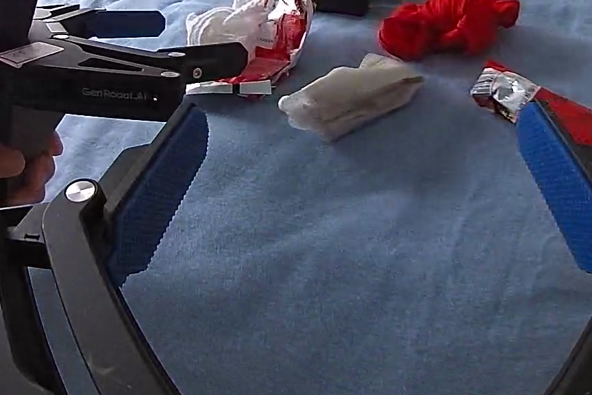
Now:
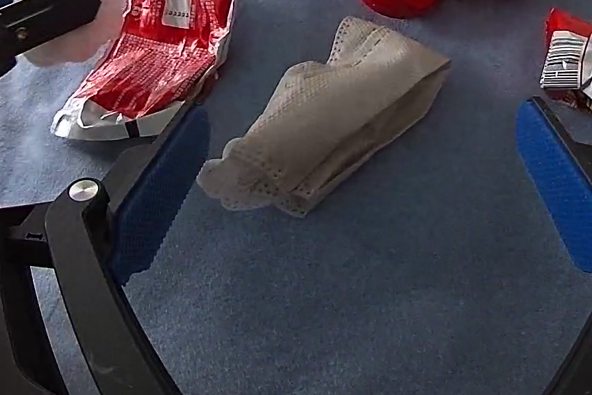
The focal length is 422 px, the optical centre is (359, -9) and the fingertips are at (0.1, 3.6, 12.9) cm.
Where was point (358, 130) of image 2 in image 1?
[366, 99]
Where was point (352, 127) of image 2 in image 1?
[364, 94]
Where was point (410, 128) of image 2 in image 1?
[396, 108]
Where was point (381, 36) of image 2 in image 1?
[387, 61]
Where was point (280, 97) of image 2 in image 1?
[330, 74]
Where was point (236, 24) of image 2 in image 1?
[304, 49]
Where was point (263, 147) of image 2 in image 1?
[318, 92]
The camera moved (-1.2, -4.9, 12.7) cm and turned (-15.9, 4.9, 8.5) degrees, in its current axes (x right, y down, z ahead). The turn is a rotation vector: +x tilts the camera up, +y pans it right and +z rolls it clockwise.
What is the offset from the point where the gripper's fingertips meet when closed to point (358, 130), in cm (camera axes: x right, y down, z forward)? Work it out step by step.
Same point in image 1: (366, 99)
Lens distortion: small
With the camera's turn undone = (366, 99) rotated by (15.9, -4.9, -8.5) degrees = (337, -19)
Parallax in y = -19 − 130 = -149 px
Pixels from centre = -19 − (-9) = -10 px
Depth = (focal length × move down − pixels from centre × move ahead) / parallax = (422 × (-4.9) − (-10) × 12.7) / (-149) = (-2067.8 − (-127)) / (-149) = -1940.8 / (-149) = 13.0 cm
Right of the camera = (x − centre x) × depth / focal length = (358 − 359) × 13.0 / 422 = 0.0 cm
Down from the camera = (y − centre y) × depth / focal length = (130 − (-9)) × 13.0 / 422 = 4.3 cm
Offset = (right, down, depth) − fingertips = (0.0, 4.3, 13.0) − (0.1, 3.6, 12.9) = (-0.1, 0.7, 0.1) cm
Between the fingers? yes
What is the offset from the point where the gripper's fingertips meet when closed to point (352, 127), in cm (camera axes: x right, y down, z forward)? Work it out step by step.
Same point in image 1: (364, 94)
Lens distortion: small
With the camera's turn undone = (364, 94) rotated by (15.9, -4.9, -8.5) degrees = (334, -24)
Parallax in y = -24 − 127 = -151 px
Pixels from centre = -24 − (-9) = -15 px
Depth = (focal length × move down − pixels from centre × move ahead) / parallax = (422 × (-4.9) − (-15) × 12.7) / (-151) = (-2067.8 − (-190.5)) / (-151) = -1877.3 / (-151) = 12.4 cm
Right of the camera ≈ -0.2 cm
Down from the camera ≈ 4.2 cm
Offset = (right, down, depth) − fingertips = (-0.2, 4.2, 12.4) − (0.1, 3.6, 12.9) = (-0.3, 0.6, -0.5) cm
Between the fingers? yes
